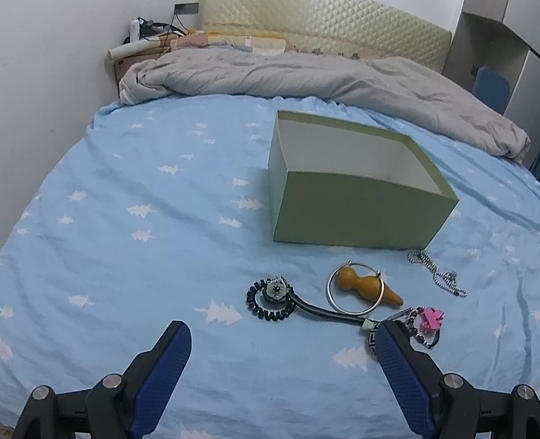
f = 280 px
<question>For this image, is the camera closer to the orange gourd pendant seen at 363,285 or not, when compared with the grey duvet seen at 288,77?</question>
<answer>Yes</answer>
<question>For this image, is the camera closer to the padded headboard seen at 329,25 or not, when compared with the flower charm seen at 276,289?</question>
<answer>No</answer>
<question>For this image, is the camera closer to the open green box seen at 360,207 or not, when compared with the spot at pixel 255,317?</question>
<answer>No</answer>
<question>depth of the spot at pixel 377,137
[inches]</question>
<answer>17.4 in or so.</answer>
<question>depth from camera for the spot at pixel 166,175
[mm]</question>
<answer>The depth is 442 mm.</answer>
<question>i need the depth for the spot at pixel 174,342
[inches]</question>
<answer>3.8 in or so.</answer>
